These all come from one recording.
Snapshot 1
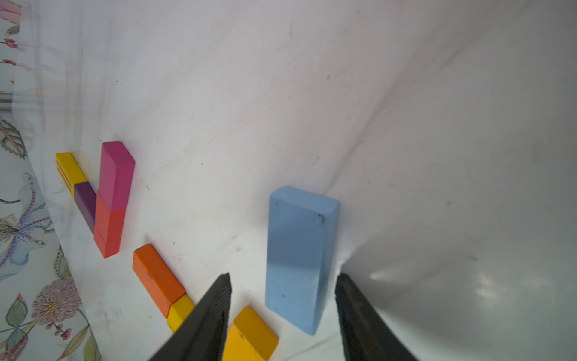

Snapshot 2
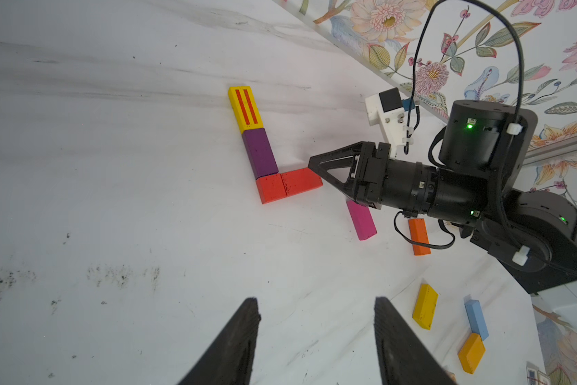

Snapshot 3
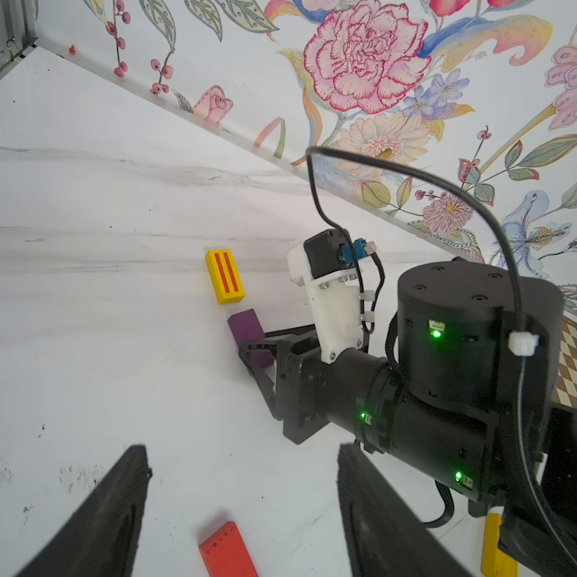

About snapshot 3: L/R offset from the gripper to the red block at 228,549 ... left by 0.012 metres
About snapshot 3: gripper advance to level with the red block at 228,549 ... 0.068 metres
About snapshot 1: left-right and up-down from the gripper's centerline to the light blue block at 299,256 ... right by 0.007 metres, then up by 0.020 metres
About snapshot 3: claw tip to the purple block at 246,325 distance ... 0.242 metres
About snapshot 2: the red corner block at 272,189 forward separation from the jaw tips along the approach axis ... 0.191 metres
